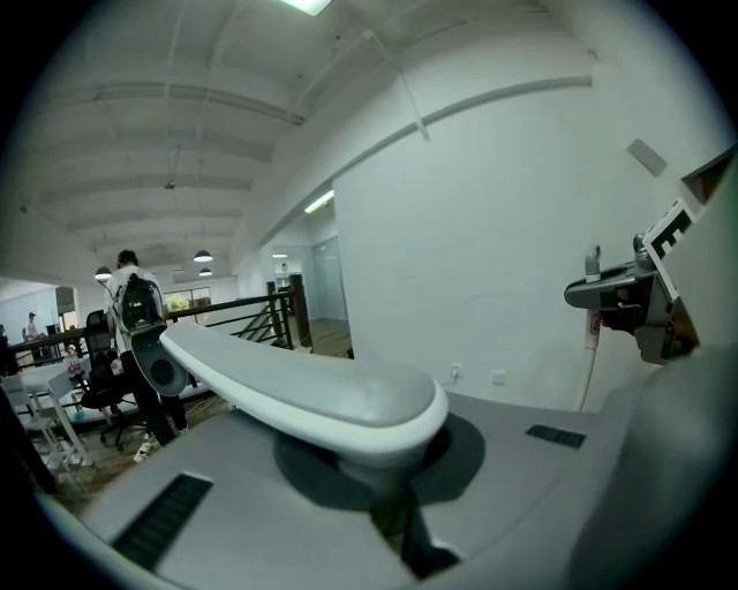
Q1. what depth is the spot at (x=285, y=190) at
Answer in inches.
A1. I'd estimate 87.7 inches.

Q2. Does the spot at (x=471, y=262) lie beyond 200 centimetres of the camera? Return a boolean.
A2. false

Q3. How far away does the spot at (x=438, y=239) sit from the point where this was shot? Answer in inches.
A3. It's roughly 41.0 inches from the lens.

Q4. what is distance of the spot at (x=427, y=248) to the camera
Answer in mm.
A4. It's about 1101 millimetres away.

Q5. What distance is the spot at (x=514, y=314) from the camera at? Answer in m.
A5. Close to 0.809 metres.

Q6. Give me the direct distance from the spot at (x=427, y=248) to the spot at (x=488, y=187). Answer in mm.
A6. Estimated: 528 millimetres.

